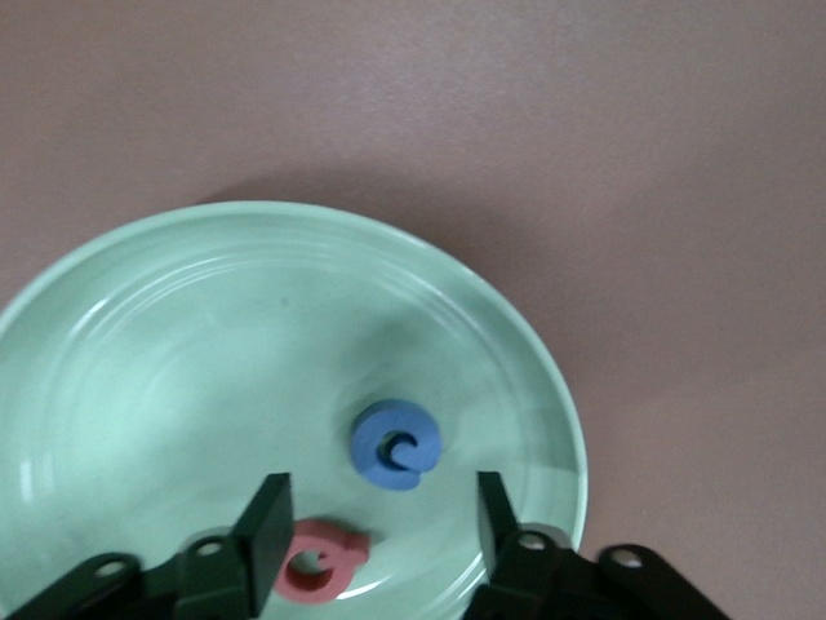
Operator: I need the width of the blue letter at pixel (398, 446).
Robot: 0.030 m.
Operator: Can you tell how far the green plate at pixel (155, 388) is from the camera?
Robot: 0.168 m.
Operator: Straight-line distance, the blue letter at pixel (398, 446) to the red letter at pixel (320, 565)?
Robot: 0.057 m.
